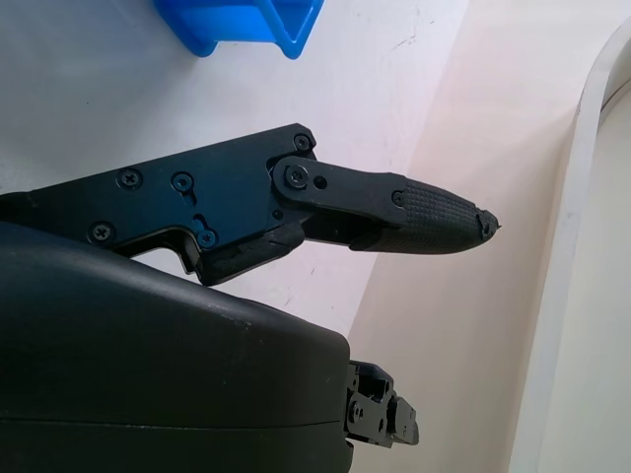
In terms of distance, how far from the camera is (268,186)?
0.264 feet

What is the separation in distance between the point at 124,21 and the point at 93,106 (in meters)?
0.045

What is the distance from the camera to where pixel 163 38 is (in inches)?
7.81

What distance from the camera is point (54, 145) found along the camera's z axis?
16.7cm

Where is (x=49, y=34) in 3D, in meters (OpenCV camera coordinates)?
(-0.115, -0.085, 0.161)

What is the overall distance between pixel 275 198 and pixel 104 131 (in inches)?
5.66

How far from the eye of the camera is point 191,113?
8.52 inches

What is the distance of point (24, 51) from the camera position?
0.155 meters

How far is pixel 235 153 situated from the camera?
0.079m

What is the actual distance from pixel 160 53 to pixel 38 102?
0.064m

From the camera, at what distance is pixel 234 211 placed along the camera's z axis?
76mm

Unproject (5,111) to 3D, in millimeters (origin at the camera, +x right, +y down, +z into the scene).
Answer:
(-127, -50, 153)

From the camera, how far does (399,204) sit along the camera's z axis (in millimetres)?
91

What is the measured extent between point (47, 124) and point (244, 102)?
111 mm

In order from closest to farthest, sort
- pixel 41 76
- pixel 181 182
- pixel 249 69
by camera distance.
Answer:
pixel 181 182 < pixel 41 76 < pixel 249 69

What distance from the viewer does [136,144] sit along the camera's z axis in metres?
0.194

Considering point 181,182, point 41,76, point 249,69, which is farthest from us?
point 249,69

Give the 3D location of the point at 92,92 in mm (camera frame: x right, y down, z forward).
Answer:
(-106, -66, 175)

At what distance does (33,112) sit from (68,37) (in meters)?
0.036

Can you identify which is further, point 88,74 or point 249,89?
point 249,89

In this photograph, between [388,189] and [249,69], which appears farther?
[249,69]

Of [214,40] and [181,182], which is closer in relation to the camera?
[181,182]

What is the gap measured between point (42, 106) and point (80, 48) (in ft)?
0.103
